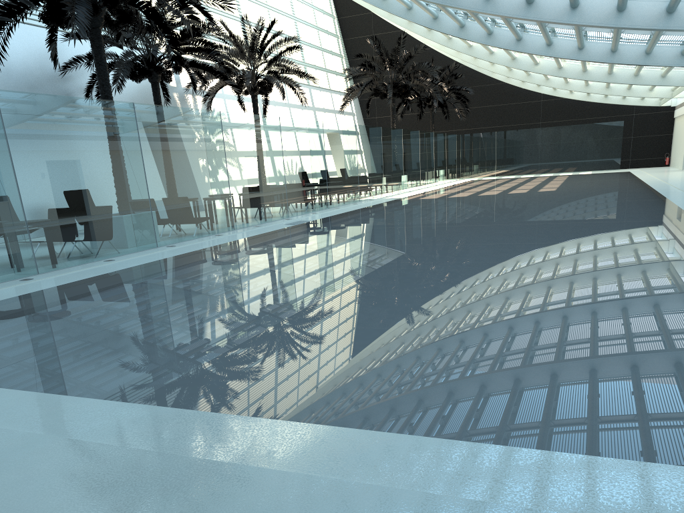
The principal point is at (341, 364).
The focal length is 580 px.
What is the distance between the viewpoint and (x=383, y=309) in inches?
221

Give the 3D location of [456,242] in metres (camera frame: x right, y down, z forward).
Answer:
(1.93, -2.06, 9.79)

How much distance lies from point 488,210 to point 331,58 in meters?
26.2

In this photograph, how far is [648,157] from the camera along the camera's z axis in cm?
3412

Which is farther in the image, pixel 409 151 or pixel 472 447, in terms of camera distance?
pixel 409 151

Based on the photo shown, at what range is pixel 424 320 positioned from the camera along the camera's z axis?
5.14m

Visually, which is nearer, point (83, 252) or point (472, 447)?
point (472, 447)

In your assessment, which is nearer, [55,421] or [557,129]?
[55,421]

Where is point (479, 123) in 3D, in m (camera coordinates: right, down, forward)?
(8.71, -15.29, 36.96)

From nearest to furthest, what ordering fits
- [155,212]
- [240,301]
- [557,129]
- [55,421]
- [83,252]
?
[55,421] → [240,301] → [83,252] → [155,212] → [557,129]

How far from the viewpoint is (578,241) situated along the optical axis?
8948mm

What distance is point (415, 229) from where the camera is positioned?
12.0 meters

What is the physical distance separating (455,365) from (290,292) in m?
3.18

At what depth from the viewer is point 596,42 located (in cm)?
1776

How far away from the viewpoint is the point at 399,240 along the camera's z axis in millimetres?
10442

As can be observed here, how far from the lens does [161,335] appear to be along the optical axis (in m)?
5.24

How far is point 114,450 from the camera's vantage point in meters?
2.96

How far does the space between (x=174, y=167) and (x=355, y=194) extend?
33.4 ft

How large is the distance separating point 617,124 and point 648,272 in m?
31.9

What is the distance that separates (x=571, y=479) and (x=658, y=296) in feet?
12.1

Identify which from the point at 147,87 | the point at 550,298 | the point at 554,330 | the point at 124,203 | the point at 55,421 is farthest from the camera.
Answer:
the point at 147,87

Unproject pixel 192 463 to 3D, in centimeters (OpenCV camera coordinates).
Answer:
(-71, 47, 277)

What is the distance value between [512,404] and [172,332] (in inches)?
129
